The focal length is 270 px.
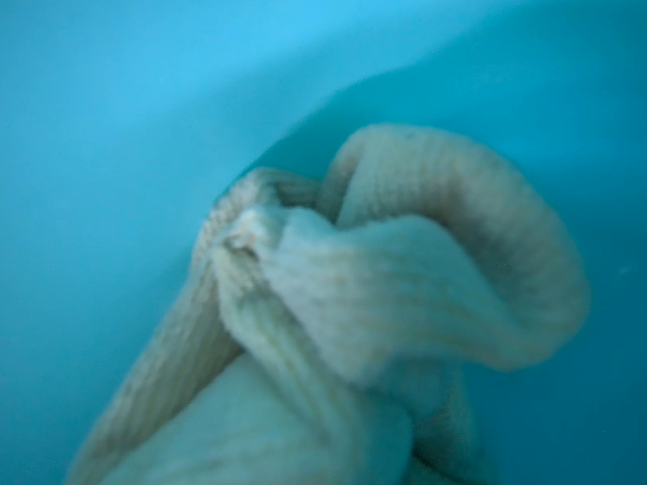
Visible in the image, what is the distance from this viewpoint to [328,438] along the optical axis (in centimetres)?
6.3

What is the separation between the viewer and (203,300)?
0.069 meters

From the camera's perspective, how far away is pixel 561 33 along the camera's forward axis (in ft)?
0.183

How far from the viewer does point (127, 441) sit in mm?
64

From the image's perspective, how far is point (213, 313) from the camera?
0.227ft

